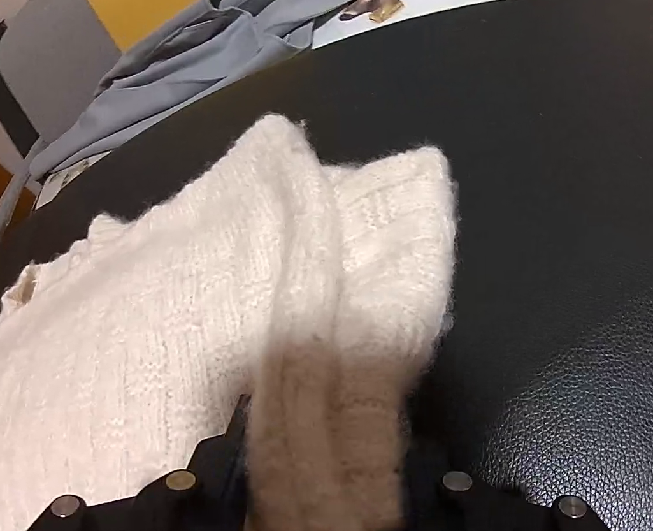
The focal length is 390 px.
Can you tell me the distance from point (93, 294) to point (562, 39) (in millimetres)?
342

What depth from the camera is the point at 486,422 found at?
11.2 cm

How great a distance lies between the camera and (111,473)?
108 millimetres

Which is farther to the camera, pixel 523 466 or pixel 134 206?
pixel 134 206

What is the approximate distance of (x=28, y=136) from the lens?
891 mm

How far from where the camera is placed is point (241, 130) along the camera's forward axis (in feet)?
0.902

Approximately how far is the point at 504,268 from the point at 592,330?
4.2 centimetres

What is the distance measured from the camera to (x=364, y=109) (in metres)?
0.232

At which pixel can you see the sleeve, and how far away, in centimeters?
(393, 231), 13.4 centimeters

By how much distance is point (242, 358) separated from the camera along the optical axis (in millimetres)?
122

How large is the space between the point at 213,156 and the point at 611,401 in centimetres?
27.6

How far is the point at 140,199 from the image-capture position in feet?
0.927

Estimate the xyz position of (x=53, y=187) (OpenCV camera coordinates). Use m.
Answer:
(-0.588, -0.184, 0.689)

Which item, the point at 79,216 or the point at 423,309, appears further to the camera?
the point at 79,216

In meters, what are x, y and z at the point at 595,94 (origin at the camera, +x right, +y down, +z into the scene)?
(0.155, -0.103, 0.170)

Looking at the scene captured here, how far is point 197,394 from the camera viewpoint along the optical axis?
11.9 centimetres

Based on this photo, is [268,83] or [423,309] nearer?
[423,309]

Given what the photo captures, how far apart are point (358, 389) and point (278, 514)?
0.040 meters
